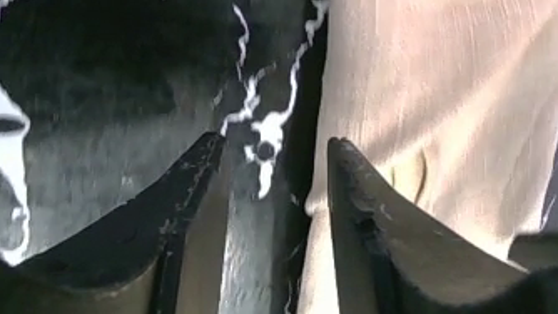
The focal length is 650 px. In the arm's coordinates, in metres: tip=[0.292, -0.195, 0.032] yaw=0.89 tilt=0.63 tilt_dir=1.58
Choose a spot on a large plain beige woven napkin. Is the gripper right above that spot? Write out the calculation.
Large plain beige woven napkin: pixel (456, 27)
Spot straight below the gripper: (240, 107)
Gap right in the image ≈ 0.050 m
Gap up in the image ≈ 0.021 m
Image right, in the arm's axes = (cos(yaw), sin(yaw)) = (cos(0.89), sin(0.89)) = (0.629, 0.777)
Image up, in the arm's axes = (-sin(yaw), cos(yaw)) = (-0.777, 0.629)
Move = gap right × image right + gap up × image up = 0.050 × (0.629, 0.777) + 0.021 × (-0.777, 0.629) = (0.015, 0.052) m
Target = tip + move = (0.292, -0.195) + (0.015, 0.052) = (0.307, -0.143) m
Length of the move = √(0.015² + 0.052²) = 0.054 m
Lined up (within 0.02 m)? 0.054 ≥ 0.02, so no
